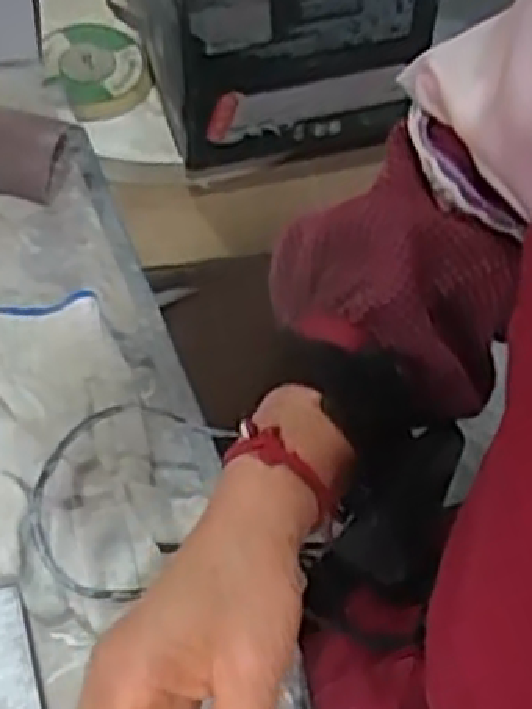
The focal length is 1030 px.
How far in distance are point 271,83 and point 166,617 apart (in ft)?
2.023

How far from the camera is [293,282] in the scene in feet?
1.339

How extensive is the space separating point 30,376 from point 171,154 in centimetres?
45.9

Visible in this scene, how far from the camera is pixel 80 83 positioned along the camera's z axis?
95.9cm

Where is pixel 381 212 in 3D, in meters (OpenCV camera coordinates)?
(0.041, -0.050, 0.391)

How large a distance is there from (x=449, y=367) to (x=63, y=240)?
0.921 ft

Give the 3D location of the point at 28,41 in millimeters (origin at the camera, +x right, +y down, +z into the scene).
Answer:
(-153, -198, 680)

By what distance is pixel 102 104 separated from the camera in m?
0.953

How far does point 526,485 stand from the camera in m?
0.254

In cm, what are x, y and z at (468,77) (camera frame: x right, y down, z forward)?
(7.3, -9.9, 40.2)

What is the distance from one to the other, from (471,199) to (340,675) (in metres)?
0.204

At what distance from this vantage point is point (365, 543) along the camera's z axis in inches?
15.45

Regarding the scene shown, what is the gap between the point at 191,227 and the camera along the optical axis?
0.930 metres

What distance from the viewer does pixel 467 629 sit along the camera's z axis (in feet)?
0.926

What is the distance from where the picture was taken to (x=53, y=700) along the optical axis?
45.0 cm

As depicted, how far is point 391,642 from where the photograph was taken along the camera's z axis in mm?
412
